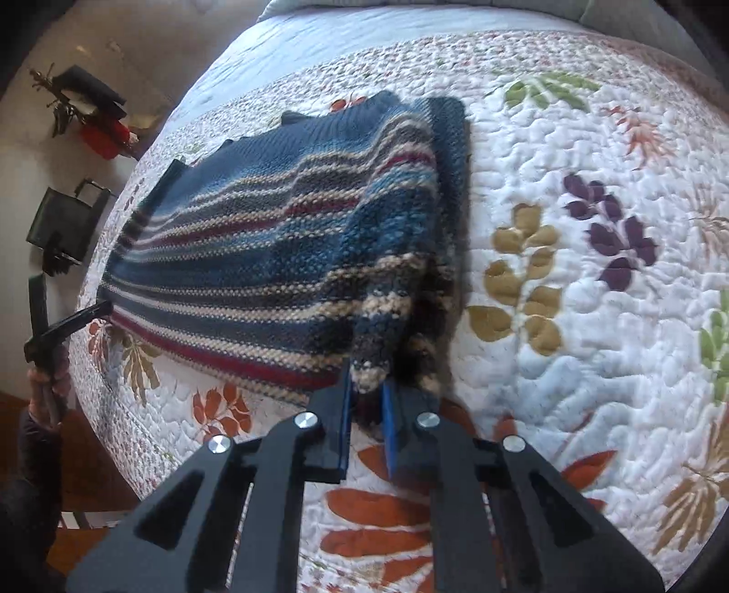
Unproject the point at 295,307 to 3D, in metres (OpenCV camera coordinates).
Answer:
(-0.042, 0.004, 0.162)

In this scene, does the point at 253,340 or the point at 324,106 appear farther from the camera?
the point at 324,106

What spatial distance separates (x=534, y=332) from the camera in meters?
0.131

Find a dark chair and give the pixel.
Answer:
[64,224]

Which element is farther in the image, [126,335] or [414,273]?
[126,335]

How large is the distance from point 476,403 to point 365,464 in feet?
0.241

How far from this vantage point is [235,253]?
0.197 meters

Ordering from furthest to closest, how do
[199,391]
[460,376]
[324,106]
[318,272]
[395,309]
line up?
[324,106], [199,391], [318,272], [460,376], [395,309]

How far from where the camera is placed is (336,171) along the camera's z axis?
0.583 ft

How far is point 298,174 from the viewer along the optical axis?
190 millimetres

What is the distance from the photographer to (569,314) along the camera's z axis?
0.409 ft

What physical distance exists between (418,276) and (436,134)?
0.403 feet

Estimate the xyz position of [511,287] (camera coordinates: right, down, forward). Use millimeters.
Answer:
(82, -7, 144)

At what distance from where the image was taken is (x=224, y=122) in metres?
0.415

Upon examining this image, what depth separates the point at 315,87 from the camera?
323 millimetres

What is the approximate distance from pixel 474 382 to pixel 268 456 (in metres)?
0.111

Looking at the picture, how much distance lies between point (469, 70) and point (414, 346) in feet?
1.021

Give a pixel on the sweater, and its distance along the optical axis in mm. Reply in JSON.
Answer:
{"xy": [274, 247], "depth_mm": 177}

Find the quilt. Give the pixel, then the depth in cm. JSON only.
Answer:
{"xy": [570, 283], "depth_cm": 12.9}

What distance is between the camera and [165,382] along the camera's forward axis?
0.238m
